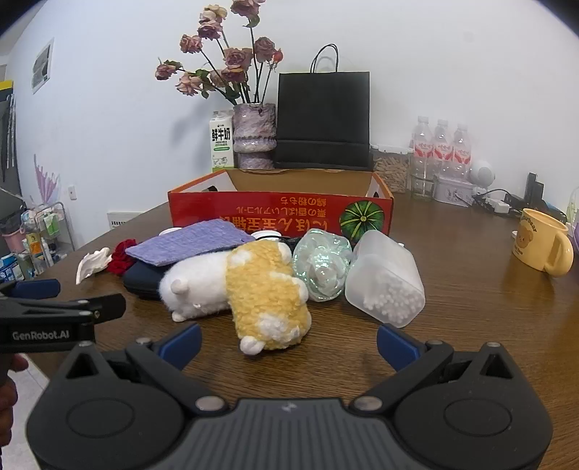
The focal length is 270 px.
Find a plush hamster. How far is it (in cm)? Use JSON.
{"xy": [266, 297], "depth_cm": 19.1}
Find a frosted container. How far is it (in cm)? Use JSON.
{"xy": [384, 286], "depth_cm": 20.6}
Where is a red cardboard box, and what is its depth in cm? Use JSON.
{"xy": [344, 203], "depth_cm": 34.0}
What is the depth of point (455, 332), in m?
0.20
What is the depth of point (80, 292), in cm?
26.6
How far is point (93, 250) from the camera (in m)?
0.38
